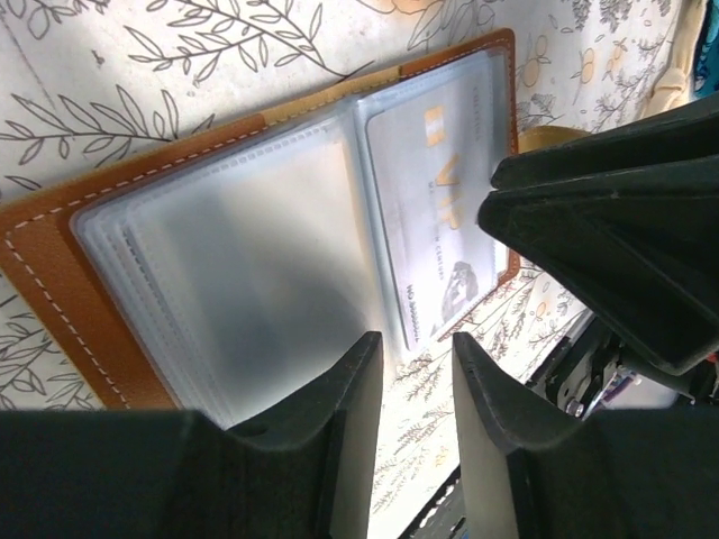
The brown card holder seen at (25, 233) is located 0.098 metres from the end effector's fingertips.
